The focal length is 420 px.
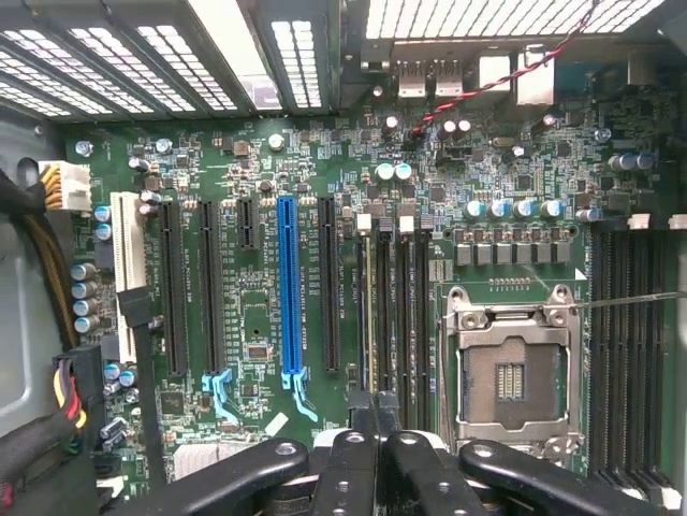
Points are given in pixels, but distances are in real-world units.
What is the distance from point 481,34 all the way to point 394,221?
0.303 ft

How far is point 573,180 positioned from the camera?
0.222m

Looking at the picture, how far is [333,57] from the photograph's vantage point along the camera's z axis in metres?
0.151

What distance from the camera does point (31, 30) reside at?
4.92 inches

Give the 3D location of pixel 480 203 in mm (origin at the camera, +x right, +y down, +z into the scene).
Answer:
(70, -30, 216)

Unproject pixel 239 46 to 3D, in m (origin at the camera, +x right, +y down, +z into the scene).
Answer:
(-0.034, -0.073, 0.141)

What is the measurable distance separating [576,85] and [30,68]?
0.243 metres

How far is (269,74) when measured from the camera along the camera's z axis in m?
0.164

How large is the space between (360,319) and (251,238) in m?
0.071

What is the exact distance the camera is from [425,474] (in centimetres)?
9.0

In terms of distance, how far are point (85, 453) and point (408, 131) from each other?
222 millimetres

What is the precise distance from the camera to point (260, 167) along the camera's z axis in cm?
22.1

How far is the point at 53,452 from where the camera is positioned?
189 millimetres

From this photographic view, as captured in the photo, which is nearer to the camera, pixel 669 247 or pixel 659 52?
pixel 659 52

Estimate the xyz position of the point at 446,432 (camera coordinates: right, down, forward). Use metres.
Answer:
(0.056, 0.091, 0.227)

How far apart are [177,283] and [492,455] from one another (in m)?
0.175

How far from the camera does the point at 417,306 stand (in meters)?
0.224

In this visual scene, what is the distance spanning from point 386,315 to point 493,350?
0.196 ft

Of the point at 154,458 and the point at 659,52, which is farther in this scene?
the point at 154,458

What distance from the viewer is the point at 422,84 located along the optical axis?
0.203 meters
